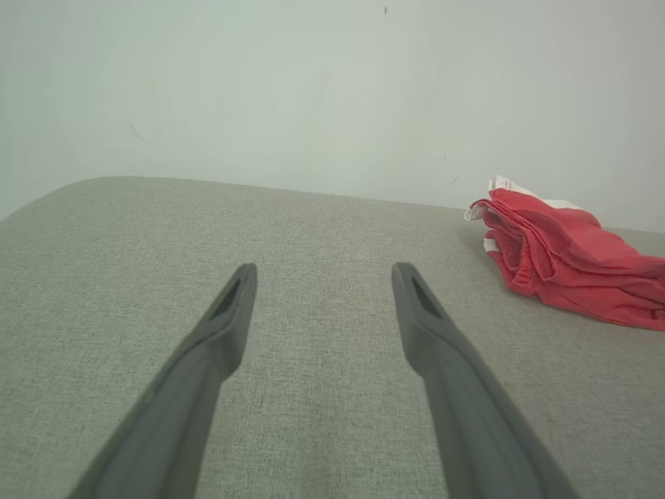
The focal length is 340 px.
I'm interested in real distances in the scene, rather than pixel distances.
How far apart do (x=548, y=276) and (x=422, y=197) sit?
406 mm

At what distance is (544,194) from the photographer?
66.7 centimetres

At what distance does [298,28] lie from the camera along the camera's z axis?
523 millimetres

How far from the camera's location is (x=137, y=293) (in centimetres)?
24.9

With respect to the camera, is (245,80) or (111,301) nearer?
(111,301)

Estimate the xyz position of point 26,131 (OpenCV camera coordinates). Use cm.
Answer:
(-55.4, -21.5, 57.1)

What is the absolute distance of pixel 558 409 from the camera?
0.212 metres

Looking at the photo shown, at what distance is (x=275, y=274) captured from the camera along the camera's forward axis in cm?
28.4

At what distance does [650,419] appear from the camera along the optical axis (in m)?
0.214

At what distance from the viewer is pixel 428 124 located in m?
0.599

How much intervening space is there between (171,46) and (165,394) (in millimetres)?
623

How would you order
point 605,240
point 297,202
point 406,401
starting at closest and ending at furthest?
point 406,401 < point 605,240 < point 297,202

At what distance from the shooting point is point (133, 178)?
1.572ft

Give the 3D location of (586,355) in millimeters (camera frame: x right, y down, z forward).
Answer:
(193, 80, 251)

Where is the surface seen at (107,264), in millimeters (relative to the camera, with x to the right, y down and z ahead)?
(-192, 12, 274)

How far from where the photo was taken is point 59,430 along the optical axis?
6.45 inches

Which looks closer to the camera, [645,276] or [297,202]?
[645,276]

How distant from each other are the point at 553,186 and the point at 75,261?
77.0 centimetres

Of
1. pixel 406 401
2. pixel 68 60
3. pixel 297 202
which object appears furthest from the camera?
pixel 68 60

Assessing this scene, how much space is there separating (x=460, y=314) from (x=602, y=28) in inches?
23.00

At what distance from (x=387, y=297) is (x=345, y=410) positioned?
10.6cm

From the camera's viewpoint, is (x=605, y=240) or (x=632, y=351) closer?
(x=632, y=351)

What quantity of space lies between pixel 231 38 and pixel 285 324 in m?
0.497
